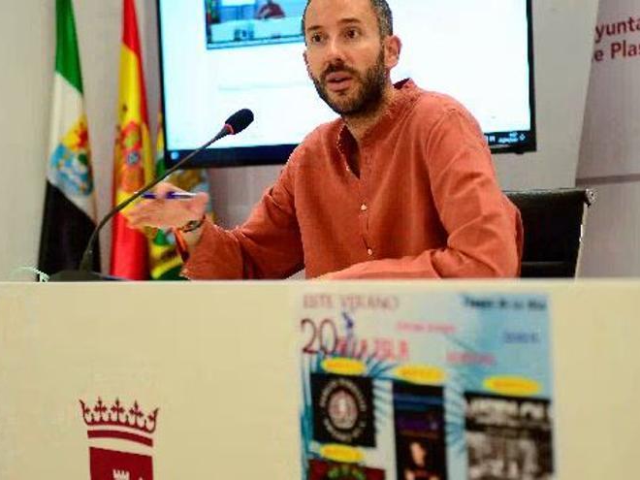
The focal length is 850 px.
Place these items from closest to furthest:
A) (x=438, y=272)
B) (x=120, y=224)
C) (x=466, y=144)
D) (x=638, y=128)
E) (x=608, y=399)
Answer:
(x=608, y=399) → (x=438, y=272) → (x=466, y=144) → (x=638, y=128) → (x=120, y=224)

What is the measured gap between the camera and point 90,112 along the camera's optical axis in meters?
3.10

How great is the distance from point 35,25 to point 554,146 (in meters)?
1.94

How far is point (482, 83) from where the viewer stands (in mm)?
2275

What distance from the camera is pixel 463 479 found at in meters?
0.48

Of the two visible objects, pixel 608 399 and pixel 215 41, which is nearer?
pixel 608 399

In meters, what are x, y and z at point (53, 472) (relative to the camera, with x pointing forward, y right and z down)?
(0.67, -0.21, 0.18)

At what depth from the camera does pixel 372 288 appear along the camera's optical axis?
0.51m

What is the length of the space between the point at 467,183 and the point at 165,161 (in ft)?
5.09

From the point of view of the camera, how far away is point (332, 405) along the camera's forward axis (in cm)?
53

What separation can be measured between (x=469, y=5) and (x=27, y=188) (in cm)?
177

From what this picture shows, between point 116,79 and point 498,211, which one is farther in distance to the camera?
point 116,79

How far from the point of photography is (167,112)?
106 inches

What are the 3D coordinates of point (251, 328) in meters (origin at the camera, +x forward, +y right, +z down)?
(0.56, -0.04, 0.06)

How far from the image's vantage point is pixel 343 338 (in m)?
0.52

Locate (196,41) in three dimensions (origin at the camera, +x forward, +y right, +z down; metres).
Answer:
(2.66, -0.38, -0.62)

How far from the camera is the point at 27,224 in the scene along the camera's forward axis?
125 inches

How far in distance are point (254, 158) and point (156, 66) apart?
0.68 meters

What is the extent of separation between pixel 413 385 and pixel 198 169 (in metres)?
2.38

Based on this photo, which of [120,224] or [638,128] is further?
[120,224]

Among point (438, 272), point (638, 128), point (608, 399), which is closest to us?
point (608, 399)

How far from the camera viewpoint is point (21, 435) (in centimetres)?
70

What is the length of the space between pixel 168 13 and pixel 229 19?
0.22 m
